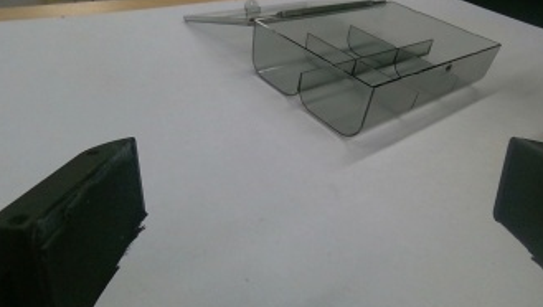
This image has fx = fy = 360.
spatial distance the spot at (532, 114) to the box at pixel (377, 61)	14.5 centimeters
